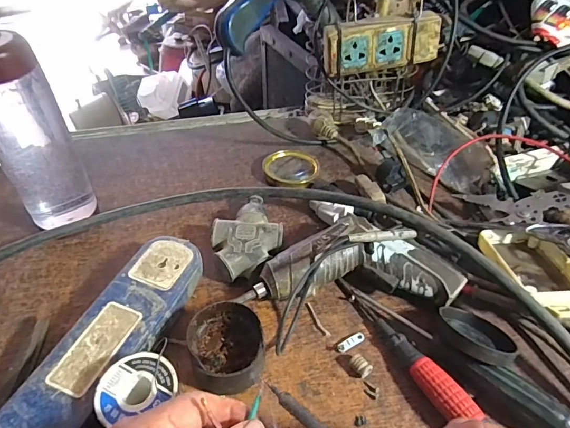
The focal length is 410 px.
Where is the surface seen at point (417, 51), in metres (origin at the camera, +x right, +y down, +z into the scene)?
(0.158, -0.194, 0.496)

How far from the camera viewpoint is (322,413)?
0.990 feet

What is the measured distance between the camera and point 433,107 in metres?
0.546

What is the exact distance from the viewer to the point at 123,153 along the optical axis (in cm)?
52.6

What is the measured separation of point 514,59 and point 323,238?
35.4cm

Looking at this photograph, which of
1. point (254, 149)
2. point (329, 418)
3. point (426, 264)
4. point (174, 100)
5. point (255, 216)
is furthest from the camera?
point (174, 100)

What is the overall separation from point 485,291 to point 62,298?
383mm

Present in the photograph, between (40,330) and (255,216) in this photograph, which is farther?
(255,216)

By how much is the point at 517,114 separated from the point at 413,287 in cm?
29.8

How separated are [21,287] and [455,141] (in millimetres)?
487

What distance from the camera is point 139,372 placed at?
27.0cm

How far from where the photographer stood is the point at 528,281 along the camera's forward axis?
368mm

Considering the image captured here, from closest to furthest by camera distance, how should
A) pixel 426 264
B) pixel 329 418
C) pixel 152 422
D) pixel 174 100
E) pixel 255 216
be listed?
pixel 152 422 < pixel 329 418 < pixel 426 264 < pixel 255 216 < pixel 174 100

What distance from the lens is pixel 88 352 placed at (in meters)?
0.295

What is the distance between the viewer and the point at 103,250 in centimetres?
40.5

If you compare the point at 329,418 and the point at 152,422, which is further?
the point at 329,418

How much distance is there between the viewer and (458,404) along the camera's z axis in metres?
0.289

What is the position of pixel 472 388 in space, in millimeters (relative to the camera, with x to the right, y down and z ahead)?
(141, 132, 314)

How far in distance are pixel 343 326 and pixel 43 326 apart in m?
0.253

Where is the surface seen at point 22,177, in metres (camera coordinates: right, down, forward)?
(-0.234, -0.033, 0.352)

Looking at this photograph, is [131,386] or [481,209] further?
[481,209]

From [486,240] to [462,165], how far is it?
0.433 ft

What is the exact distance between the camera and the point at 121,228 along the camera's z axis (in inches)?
16.81
